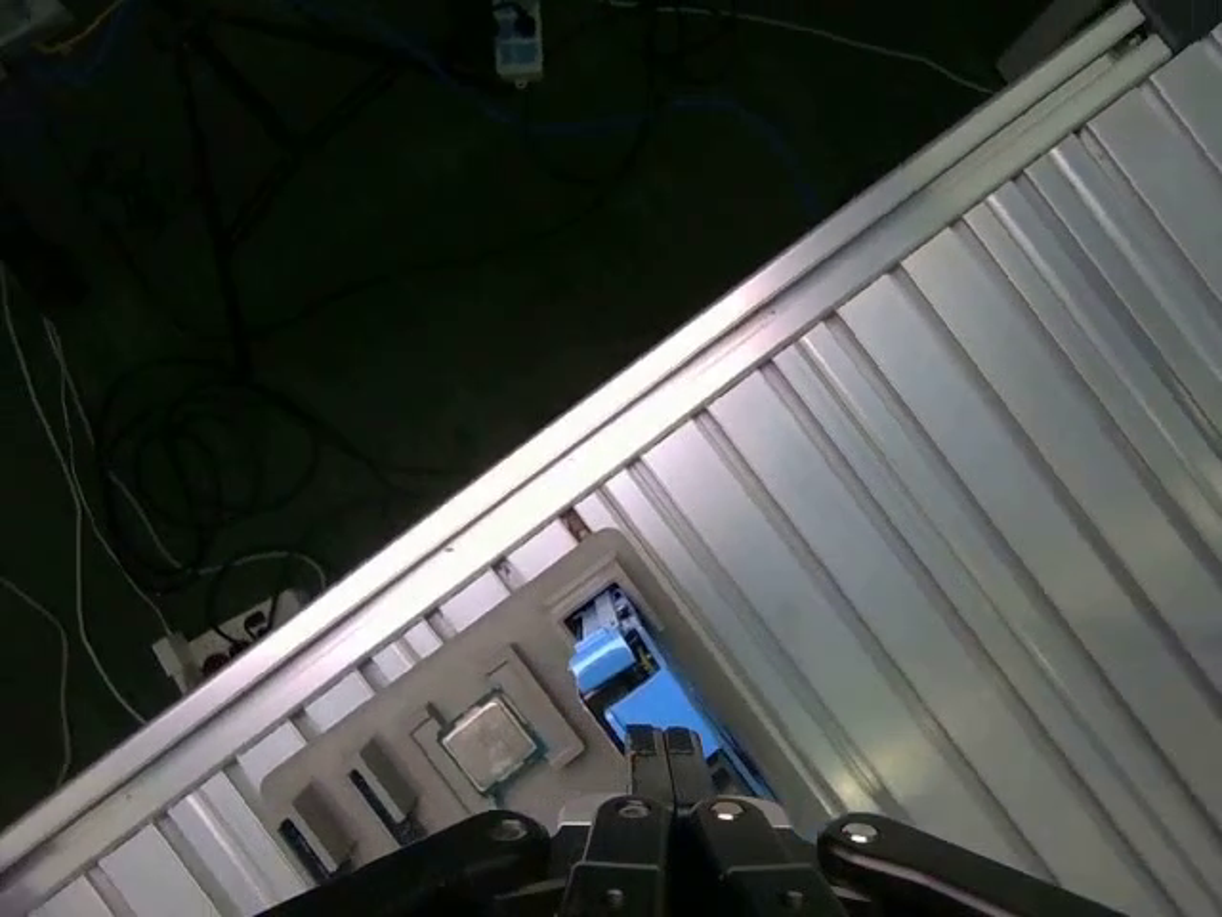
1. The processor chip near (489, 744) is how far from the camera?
about 13.3 inches
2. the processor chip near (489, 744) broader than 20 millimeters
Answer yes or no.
yes
